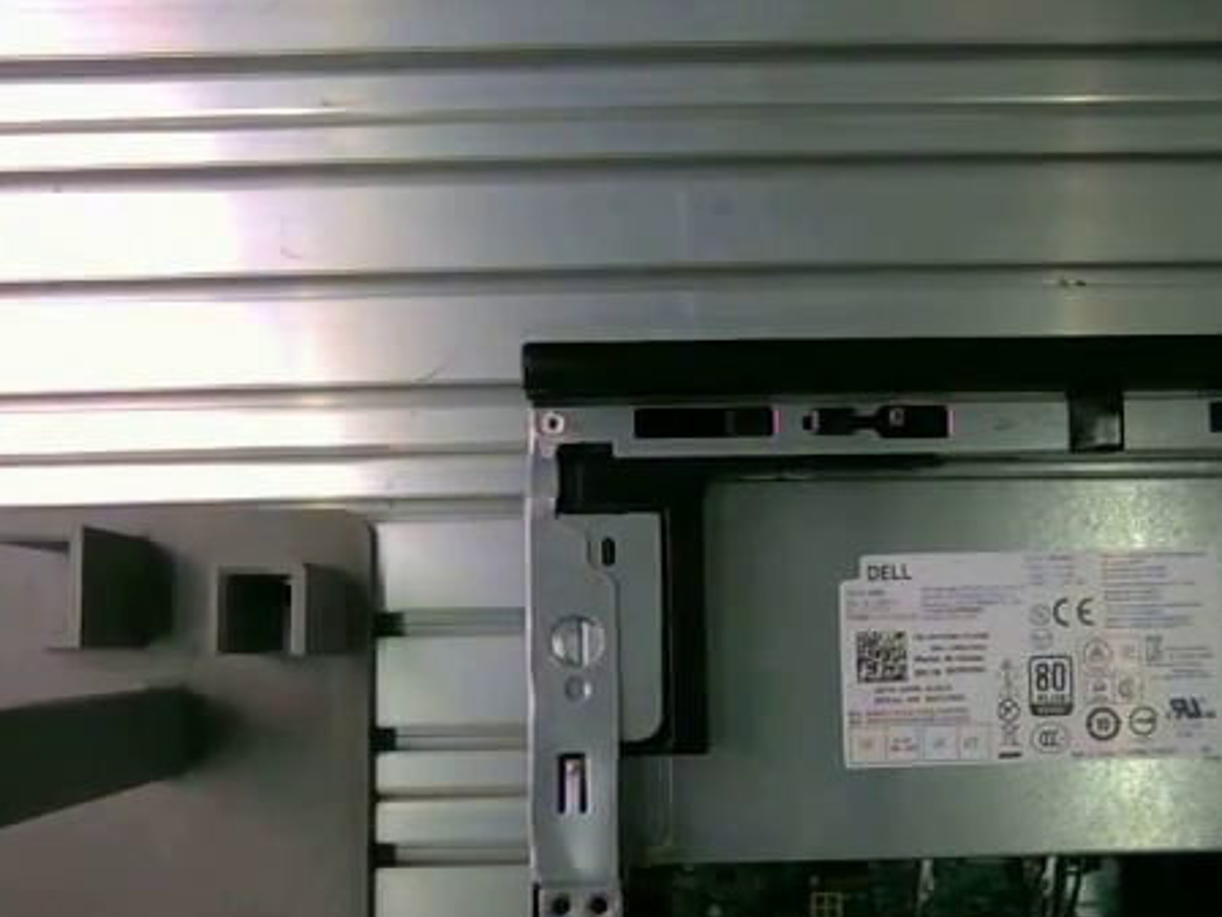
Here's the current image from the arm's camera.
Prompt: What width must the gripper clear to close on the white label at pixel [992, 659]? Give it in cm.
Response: 4.2 centimetres

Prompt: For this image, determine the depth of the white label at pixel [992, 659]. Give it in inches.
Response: 8.5 inches

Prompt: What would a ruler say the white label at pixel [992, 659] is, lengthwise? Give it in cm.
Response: 7.7 centimetres

